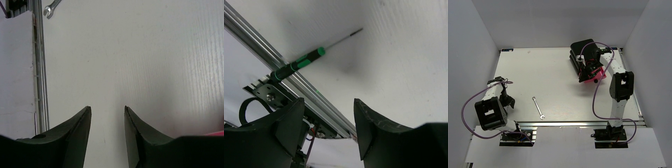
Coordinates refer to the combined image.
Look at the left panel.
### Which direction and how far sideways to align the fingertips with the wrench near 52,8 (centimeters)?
Left 15.2 cm.

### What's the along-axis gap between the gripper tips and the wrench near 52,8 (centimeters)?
32.1 cm.

